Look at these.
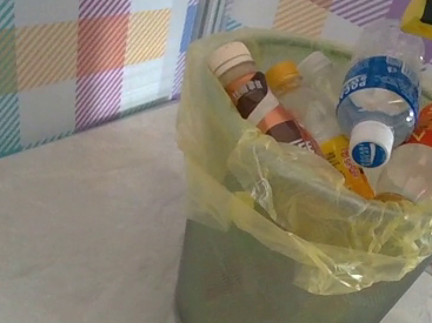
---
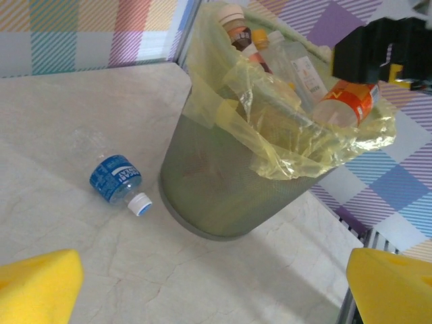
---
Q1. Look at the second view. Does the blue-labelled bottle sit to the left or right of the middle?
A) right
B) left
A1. B

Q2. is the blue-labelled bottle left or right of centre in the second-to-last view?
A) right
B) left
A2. A

